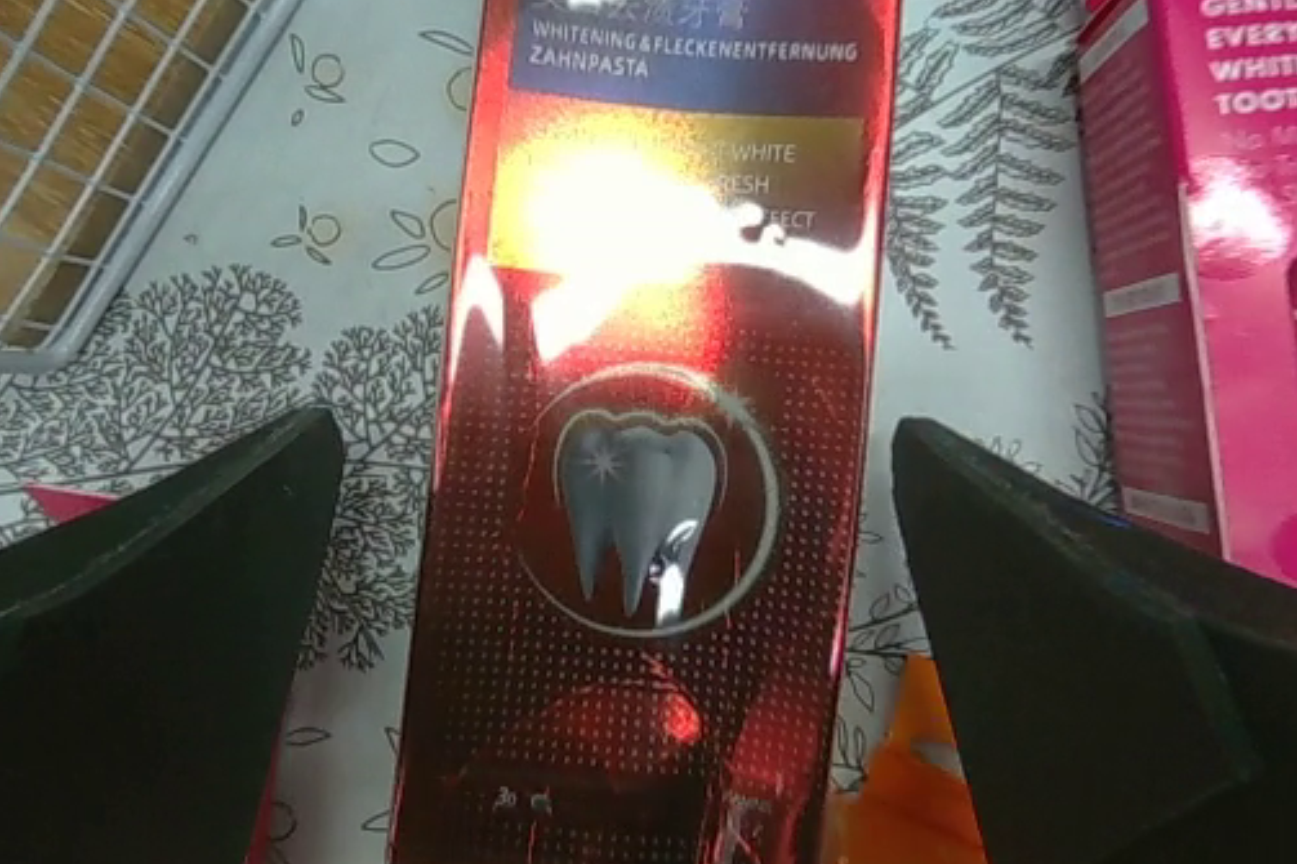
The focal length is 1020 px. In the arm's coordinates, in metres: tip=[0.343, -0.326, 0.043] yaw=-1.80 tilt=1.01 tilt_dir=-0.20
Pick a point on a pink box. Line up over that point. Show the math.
Pink box: at (1264, 114)
Spot straight below the gripper: (612, 441)
Error right in the picture ~ 0.085 m
Error up in the picture ~ 0.041 m
Picture right, in the arm's axes = (cos(yaw), sin(yaw)) = (cos(-1.80), sin(-1.80)) = (-0.227, -0.974)
Picture up, in the arm's axes = (-sin(yaw), cos(yaw)) = (0.974, -0.227)
Move = error right * picture right + error up * picture up = 0.085 * (-0.227, -0.974) + 0.041 * (0.974, -0.227) = (0.021, -0.092) m
Goal = tip + move = (0.343, -0.326) + (0.021, -0.092) = (0.364, -0.418) m
Length of the move = sqrt(0.021**2 + (-0.092)**2) = 0.094 m
Lined up before the move (within 0.02 m)? 0.094 >= 0.02, so no
